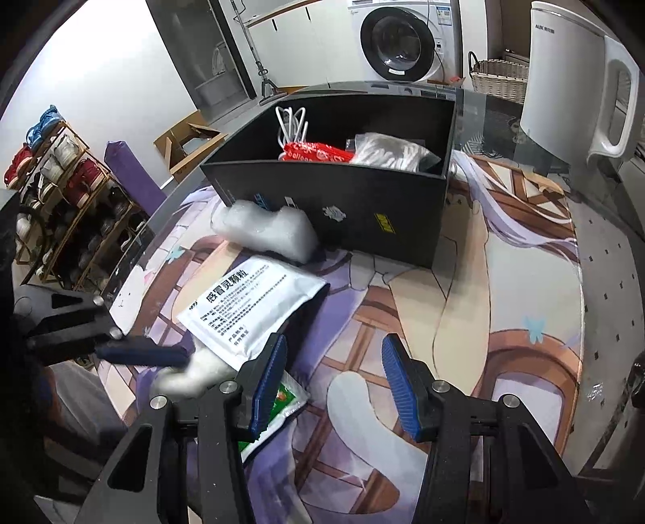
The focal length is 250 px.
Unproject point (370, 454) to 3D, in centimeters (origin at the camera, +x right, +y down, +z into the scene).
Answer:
(1.9, 9.2, 10.6)

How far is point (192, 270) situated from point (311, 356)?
0.474 feet

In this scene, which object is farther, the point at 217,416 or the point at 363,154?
the point at 363,154

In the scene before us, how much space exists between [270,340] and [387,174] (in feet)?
0.312

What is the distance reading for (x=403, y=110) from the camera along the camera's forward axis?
0.541 ft

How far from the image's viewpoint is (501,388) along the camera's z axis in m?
0.105

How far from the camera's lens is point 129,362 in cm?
9.6

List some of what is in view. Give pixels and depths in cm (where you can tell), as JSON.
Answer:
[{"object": "white printed pouch", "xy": [252, 310], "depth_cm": 14.2}, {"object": "black box", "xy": [363, 210], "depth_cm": 13.5}, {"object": "clear bag", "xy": [266, 232]}]

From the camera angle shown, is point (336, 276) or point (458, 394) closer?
point (458, 394)

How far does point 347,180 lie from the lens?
0.121 metres

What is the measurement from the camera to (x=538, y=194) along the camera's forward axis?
6.49 inches

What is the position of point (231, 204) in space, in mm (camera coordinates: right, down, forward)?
(-86, -63, 189)

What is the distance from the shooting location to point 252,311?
142 mm

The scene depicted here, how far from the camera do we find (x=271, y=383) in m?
0.089

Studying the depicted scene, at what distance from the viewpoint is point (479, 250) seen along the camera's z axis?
152 millimetres

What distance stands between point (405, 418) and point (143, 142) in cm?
161.0

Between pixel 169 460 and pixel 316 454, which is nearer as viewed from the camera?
pixel 169 460

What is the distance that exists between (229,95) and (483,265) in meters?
2.534
